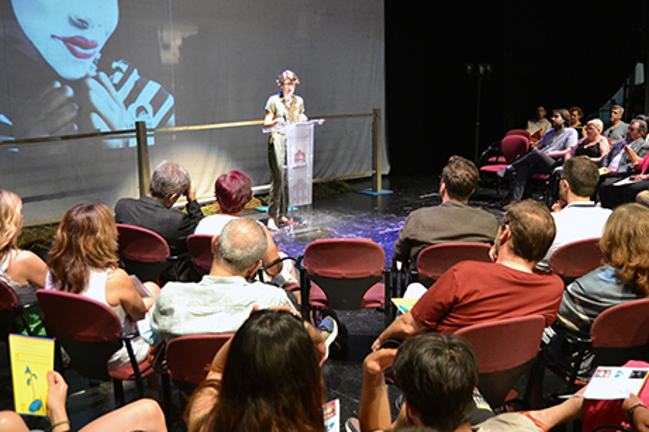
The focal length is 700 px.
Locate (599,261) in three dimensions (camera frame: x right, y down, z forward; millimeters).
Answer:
(1495, 245, 3777)

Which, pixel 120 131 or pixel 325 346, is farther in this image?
pixel 120 131

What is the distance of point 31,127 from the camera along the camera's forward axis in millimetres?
7067

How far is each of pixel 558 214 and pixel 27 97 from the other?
5366mm

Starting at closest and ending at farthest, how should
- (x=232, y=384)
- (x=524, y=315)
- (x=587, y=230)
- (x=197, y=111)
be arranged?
(x=232, y=384), (x=524, y=315), (x=587, y=230), (x=197, y=111)

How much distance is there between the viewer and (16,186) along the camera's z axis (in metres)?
7.08

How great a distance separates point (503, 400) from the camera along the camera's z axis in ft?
8.61

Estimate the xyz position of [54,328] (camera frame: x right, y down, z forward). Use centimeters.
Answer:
(-112, 47, 295)

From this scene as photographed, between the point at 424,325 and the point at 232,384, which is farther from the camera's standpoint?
the point at 424,325

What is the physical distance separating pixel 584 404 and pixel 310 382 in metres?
1.19

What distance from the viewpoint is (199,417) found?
1733mm

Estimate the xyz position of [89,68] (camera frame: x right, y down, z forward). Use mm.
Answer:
(-2458, -1548, 7394)

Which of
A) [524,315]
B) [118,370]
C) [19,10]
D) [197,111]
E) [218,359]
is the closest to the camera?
[218,359]

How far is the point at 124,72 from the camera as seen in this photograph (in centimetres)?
771

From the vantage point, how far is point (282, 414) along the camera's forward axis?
1.62 metres

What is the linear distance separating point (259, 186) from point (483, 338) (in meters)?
6.88

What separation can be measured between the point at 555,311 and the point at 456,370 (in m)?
1.12

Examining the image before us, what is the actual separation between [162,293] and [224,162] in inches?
247

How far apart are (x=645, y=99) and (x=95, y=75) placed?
29.3ft

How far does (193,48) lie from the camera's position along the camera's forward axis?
821 cm

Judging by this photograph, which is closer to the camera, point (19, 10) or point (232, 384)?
point (232, 384)

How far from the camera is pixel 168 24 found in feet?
26.2

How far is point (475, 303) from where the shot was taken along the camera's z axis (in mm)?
2468
